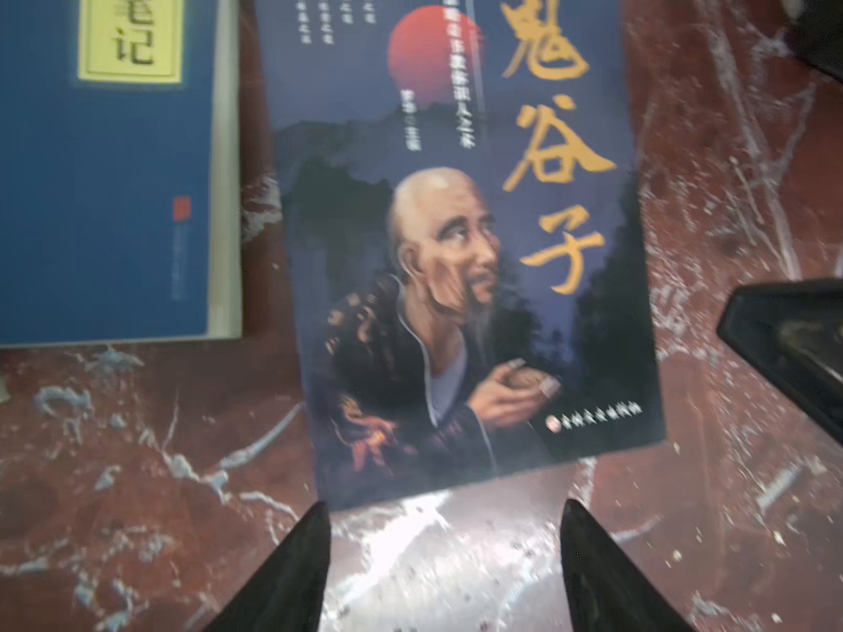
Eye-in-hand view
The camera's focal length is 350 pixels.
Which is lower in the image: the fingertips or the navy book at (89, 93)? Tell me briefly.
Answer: In the image, the fingertips appear lower than the navy book at (89, 93).
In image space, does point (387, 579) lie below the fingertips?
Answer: Yes.
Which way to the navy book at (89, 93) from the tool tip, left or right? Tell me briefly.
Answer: Left.
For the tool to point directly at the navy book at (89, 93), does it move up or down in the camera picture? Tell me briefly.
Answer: Up, in its own frame.
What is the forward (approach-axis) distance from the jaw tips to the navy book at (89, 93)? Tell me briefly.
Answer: 6.9 cm along the approach axis.
